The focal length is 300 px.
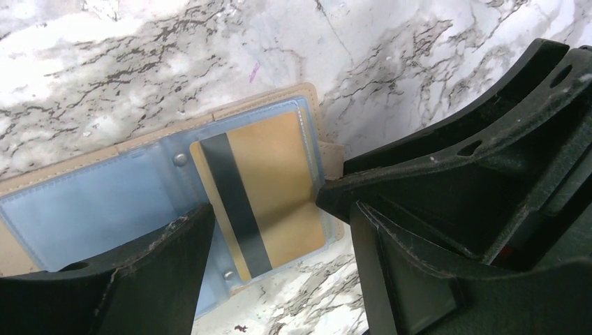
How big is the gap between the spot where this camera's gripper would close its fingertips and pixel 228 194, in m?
0.029

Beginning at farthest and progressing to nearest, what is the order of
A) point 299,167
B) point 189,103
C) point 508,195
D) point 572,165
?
point 299,167, point 189,103, point 508,195, point 572,165

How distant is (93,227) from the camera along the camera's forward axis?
13.1 cm

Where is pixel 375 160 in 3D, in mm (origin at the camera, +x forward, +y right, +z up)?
(177, 45, 6)

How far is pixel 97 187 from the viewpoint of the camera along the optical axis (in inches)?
5.05

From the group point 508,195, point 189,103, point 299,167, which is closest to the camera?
point 508,195

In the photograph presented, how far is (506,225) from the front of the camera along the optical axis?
0.110 metres

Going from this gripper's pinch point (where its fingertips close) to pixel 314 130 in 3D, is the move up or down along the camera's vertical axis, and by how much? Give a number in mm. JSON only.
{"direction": "up", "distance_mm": 41}

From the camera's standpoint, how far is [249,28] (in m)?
0.143

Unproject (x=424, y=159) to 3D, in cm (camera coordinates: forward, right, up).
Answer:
(12.8, 5.3, 0.5)

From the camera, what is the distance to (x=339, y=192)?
15.4cm

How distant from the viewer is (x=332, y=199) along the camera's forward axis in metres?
0.158

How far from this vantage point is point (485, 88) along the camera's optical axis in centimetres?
25.0

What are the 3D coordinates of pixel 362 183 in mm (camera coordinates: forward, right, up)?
(145, 31, -6)

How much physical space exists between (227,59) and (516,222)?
0.136 metres

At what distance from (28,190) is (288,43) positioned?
13.1 centimetres

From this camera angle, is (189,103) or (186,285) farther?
(189,103)

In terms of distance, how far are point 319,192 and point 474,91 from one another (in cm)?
17.1

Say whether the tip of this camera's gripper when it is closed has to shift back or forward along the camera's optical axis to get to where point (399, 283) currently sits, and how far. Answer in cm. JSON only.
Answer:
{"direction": "back", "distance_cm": 6.6}

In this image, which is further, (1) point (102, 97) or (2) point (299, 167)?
(2) point (299, 167)

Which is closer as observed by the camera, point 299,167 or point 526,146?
point 526,146

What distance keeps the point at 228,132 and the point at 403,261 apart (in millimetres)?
97

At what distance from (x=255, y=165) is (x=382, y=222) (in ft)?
0.231

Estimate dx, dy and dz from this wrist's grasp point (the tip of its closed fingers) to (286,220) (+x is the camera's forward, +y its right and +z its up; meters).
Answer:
(0.021, 0.000, -0.009)

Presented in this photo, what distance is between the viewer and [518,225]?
10.7cm

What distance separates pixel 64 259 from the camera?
0.421 feet

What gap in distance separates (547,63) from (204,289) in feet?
0.638
